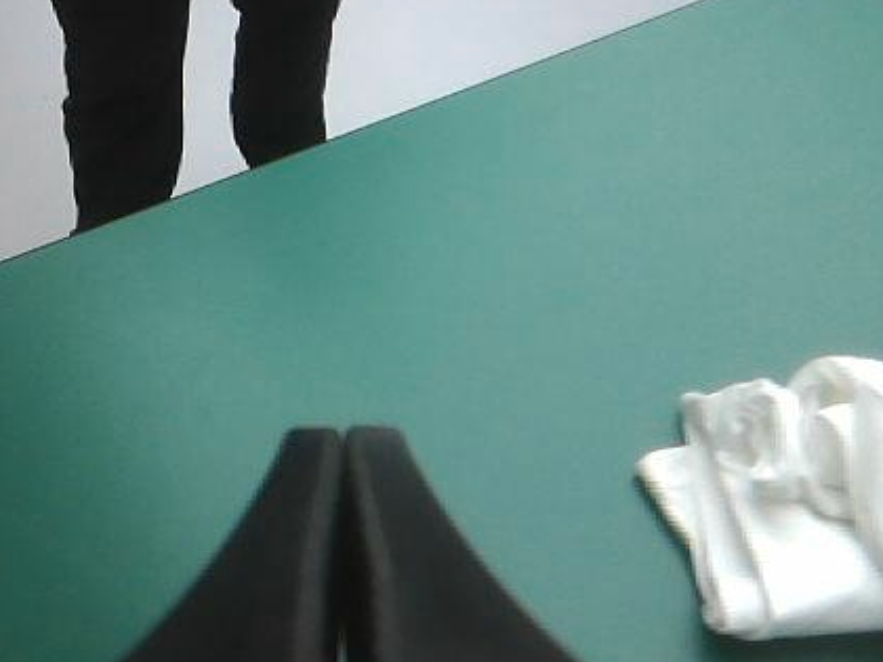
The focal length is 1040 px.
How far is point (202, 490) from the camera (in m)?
0.590
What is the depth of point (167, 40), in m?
1.222
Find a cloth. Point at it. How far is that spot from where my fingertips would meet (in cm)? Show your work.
Where the fingertips would meet: at (354, 501), depth: about 12.0 cm
Cloth: at (842, 501), depth: about 52.0 cm
Forward = object depth - fingertip depth = 52.0 - 12.0 = 40.0 cm
Right of the fingertips: about 24.7 cm
Down from the fingertips: about 10.4 cm
Straight-line distance = sqrt(forward^2 + right^2 + down^2) = sqrt(40.0^2 + 24.7^2 + 10.4^2) = 48.1 cm
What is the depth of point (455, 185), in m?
0.722
